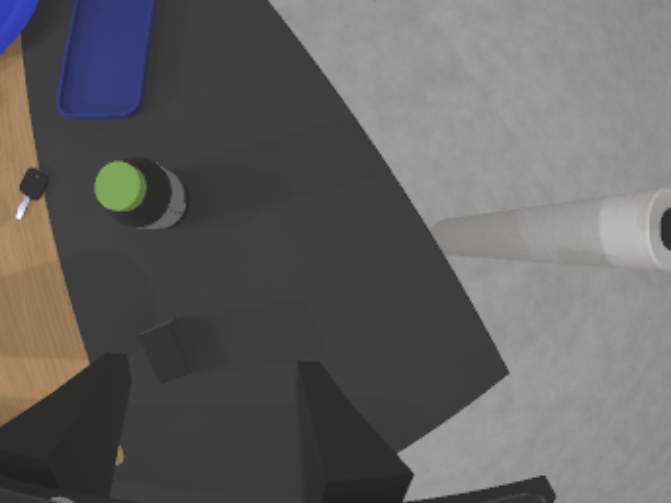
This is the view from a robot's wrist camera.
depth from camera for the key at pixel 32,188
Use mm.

324

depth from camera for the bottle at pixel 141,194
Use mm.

247

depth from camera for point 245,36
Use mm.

349

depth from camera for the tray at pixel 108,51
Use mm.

330

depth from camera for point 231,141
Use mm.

350

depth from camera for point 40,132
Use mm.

327

